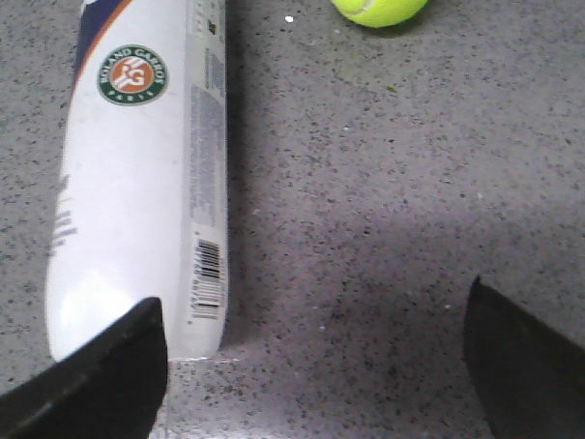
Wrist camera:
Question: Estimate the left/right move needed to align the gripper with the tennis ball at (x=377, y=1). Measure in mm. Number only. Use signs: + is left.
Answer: -34

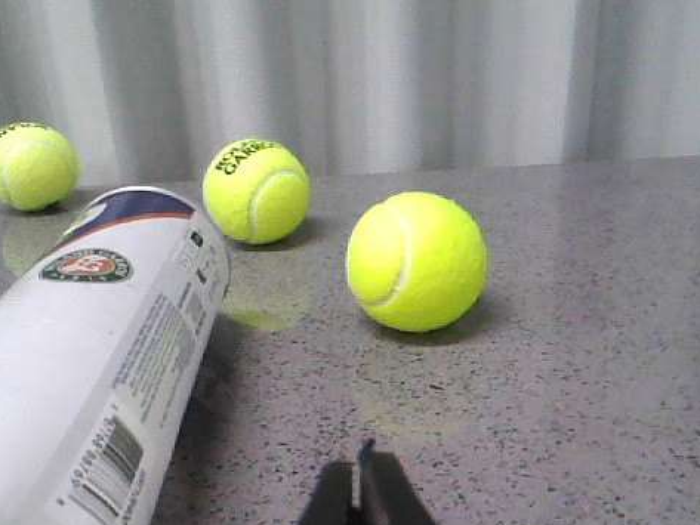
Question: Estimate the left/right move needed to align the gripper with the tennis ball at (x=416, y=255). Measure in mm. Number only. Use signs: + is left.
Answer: -25

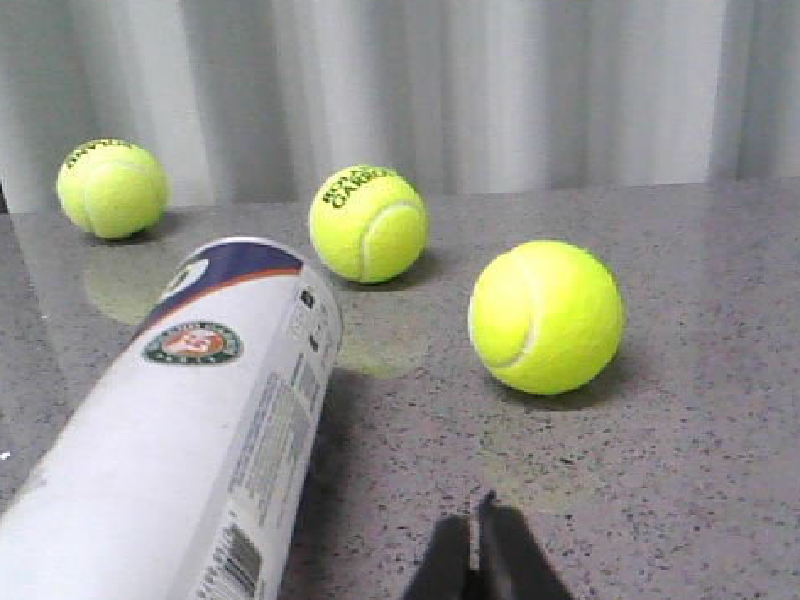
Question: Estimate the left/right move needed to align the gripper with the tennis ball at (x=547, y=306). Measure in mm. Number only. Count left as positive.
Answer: -28

